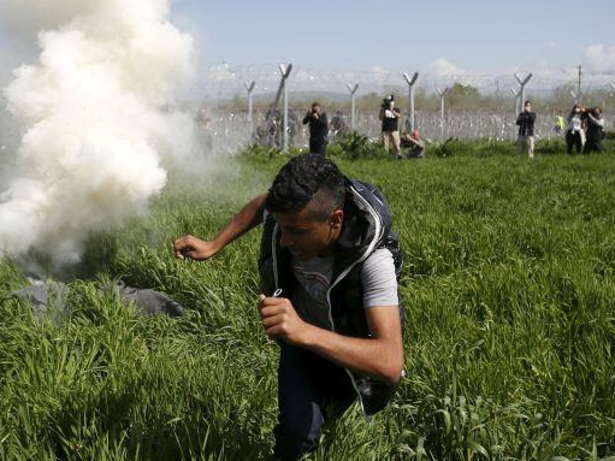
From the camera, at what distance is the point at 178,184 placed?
33.6 ft

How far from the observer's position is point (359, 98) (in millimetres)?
24900

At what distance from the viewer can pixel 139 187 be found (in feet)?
21.7

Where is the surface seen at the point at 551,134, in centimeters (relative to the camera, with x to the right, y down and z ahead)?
(1165, -460, 3294)

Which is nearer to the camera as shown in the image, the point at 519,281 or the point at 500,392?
the point at 500,392

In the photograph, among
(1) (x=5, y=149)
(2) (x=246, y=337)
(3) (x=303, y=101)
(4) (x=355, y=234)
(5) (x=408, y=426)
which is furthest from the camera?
(3) (x=303, y=101)

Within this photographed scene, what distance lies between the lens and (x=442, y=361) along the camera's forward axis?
140 inches

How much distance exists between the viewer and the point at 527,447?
2.80 m

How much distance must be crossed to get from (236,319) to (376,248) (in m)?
2.40

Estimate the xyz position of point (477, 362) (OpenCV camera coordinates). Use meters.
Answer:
(0.86, 0.67, 3.52)

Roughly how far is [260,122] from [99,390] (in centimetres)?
1839

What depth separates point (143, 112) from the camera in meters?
7.37

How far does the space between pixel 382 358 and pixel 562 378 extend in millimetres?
1762

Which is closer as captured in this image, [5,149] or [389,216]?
[389,216]

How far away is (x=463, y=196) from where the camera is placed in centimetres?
905

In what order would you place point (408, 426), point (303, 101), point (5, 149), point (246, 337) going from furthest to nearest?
point (303, 101)
point (5, 149)
point (246, 337)
point (408, 426)

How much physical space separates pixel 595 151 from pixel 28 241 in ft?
54.1

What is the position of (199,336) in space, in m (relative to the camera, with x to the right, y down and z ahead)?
(-0.72, 0.71, 4.59)

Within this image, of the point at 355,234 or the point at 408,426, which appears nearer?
the point at 355,234

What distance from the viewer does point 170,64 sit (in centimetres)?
754

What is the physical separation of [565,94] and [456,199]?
23.2 metres

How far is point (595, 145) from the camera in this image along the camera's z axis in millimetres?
18885

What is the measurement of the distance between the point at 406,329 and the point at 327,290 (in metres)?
1.95
